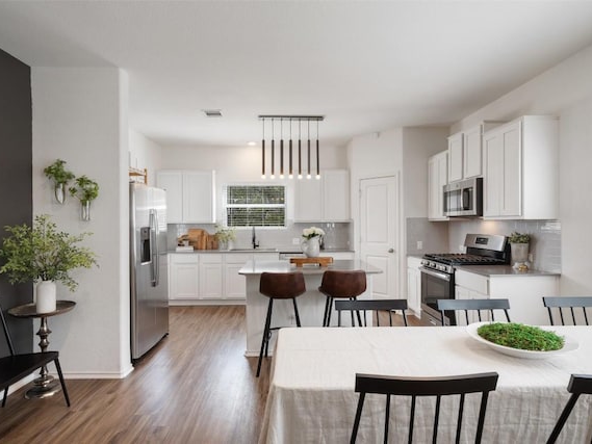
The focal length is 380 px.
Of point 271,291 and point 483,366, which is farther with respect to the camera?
point 271,291

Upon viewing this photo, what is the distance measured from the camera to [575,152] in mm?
3209

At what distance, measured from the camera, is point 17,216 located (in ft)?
10.4

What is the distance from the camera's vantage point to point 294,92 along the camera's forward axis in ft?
13.0

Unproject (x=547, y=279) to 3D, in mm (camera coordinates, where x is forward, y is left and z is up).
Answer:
(3377, -2238, -509)

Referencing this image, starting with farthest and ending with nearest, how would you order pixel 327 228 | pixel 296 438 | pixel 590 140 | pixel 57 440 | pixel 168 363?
pixel 327 228, pixel 168 363, pixel 590 140, pixel 57 440, pixel 296 438

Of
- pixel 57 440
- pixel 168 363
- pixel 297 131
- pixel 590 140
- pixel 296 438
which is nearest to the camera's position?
pixel 296 438

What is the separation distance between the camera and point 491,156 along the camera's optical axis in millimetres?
3874

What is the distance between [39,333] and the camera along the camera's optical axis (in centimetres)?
306

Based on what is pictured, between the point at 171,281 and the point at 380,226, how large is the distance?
3452 millimetres

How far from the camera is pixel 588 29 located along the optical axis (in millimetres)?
2741

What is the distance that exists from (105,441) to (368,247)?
4.37 m

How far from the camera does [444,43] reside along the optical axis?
291 cm

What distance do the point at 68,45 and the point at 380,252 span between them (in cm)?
457

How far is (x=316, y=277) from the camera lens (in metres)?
3.93

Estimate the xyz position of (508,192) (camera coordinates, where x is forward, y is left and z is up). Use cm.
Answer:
(363, -203, 28)

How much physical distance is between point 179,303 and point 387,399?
18.0 feet

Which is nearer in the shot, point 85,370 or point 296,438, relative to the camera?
point 296,438

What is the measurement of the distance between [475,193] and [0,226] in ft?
14.6

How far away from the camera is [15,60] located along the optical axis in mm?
3162

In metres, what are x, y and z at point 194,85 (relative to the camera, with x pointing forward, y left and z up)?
(3.76, 1.01, 1.36)

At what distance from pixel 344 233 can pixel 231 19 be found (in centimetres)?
470
